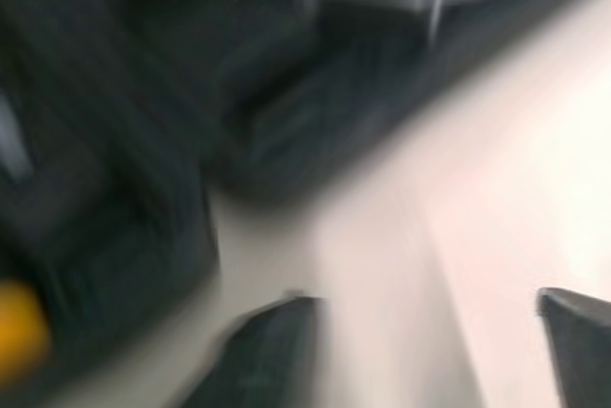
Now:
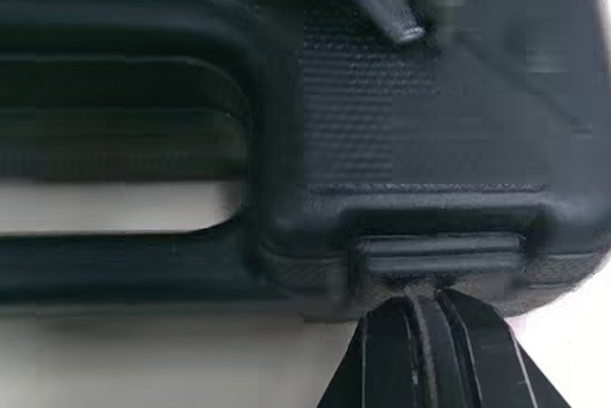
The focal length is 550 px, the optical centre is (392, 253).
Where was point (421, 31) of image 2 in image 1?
moved
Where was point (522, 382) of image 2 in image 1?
on the gripper
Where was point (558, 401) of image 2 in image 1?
on the gripper
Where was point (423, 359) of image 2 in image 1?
on the gripper
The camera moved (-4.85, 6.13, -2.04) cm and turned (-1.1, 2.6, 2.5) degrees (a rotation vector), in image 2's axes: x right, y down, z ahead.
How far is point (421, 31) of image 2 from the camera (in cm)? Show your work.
Match in image 1: it moved, so can't triangulate
Depth by eye ≈ 8.7 cm
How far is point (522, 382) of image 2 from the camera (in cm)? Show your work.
Match in image 1: it moves with the camera, so can't triangulate
Depth by eye ≈ 6.6 cm
